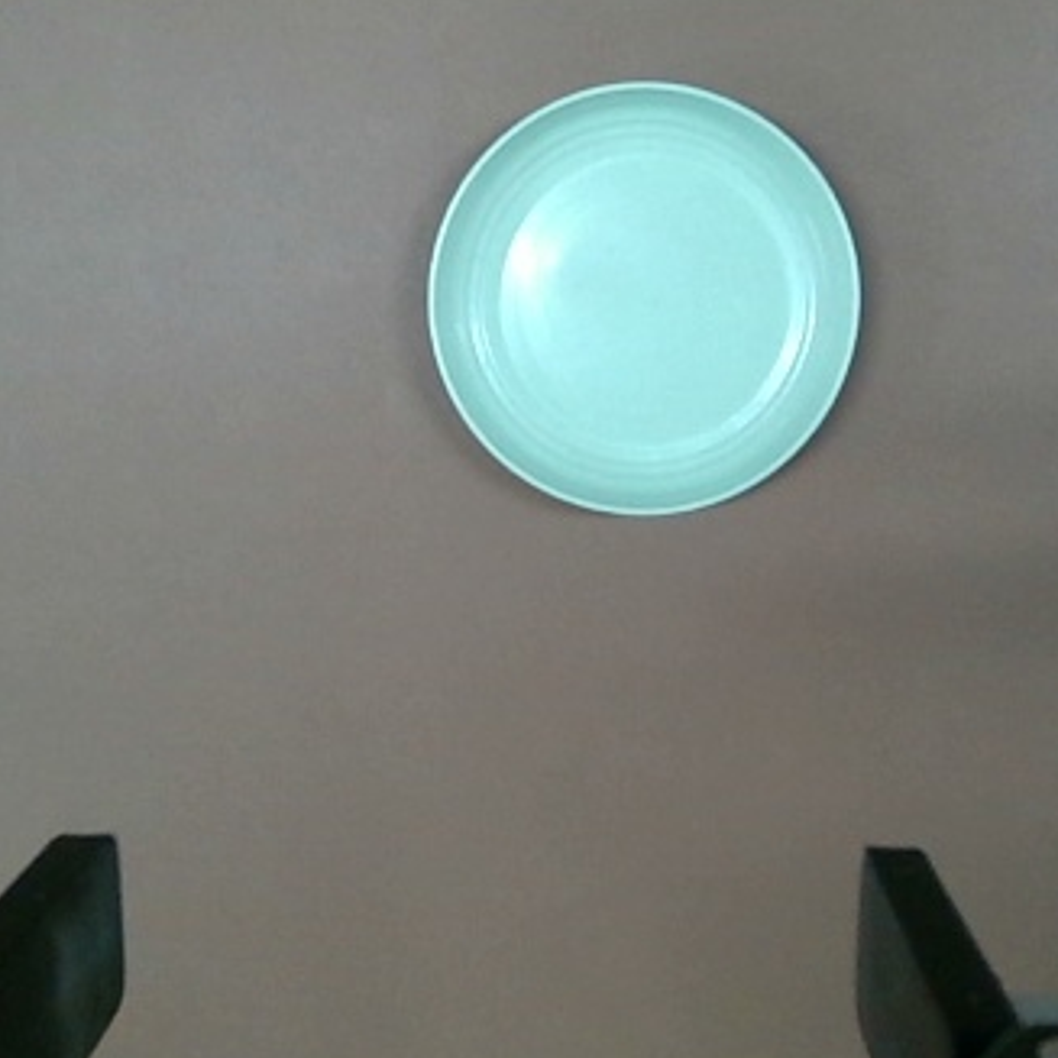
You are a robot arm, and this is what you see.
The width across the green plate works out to 8 in.
